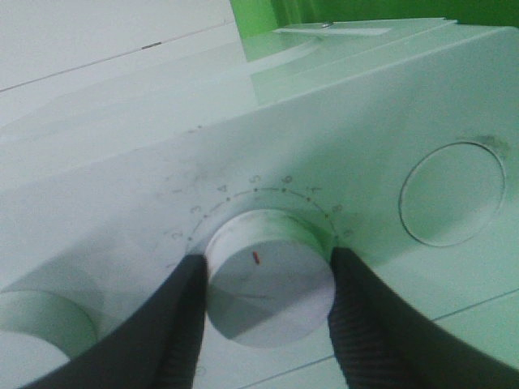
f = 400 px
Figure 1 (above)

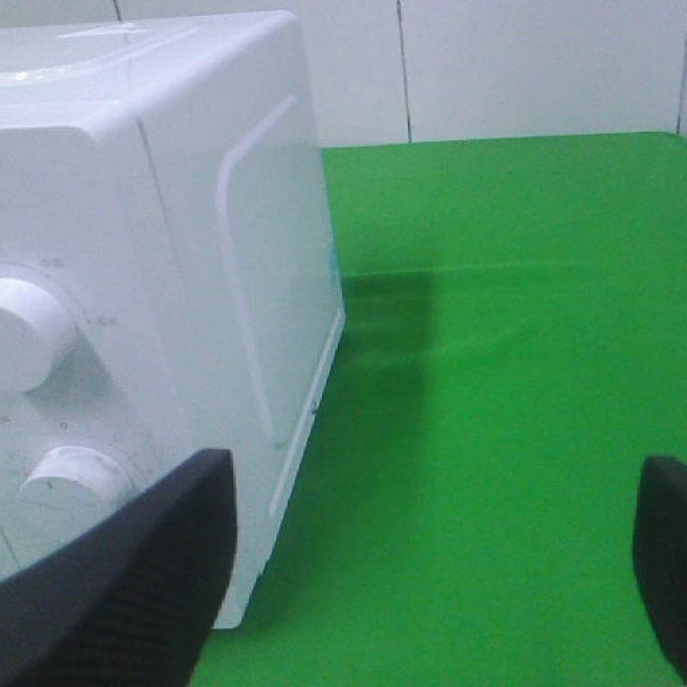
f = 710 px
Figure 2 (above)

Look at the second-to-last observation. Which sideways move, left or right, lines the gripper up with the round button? Right.
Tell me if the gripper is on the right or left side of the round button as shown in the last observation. Right.
